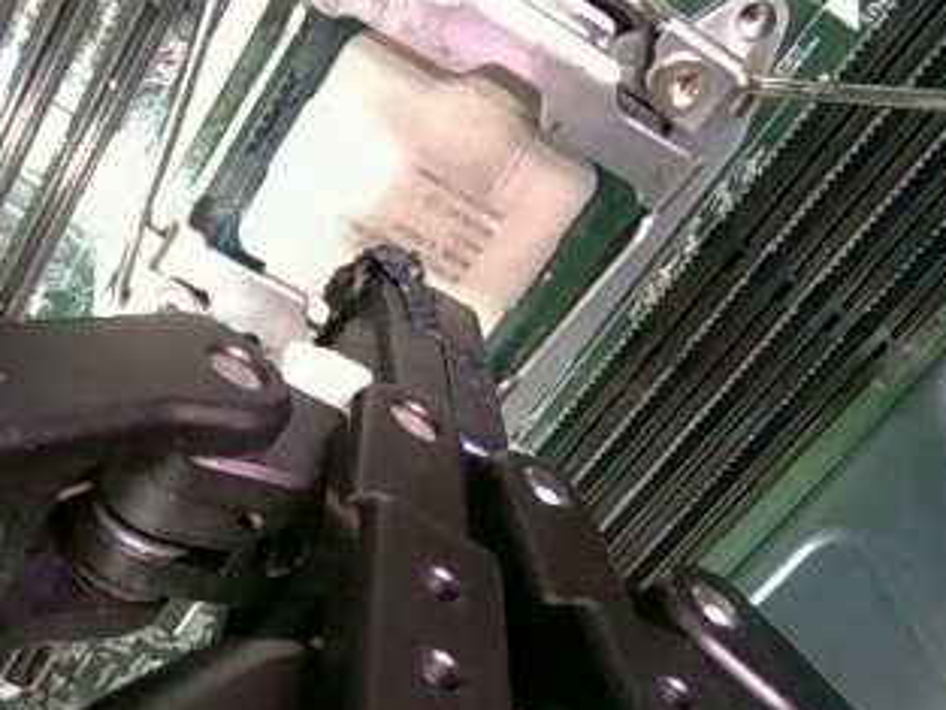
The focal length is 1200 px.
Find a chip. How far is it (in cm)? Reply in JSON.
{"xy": [412, 158], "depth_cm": 17.7}
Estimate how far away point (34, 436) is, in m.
0.095
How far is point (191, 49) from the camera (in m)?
0.176
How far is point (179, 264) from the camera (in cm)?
18.9
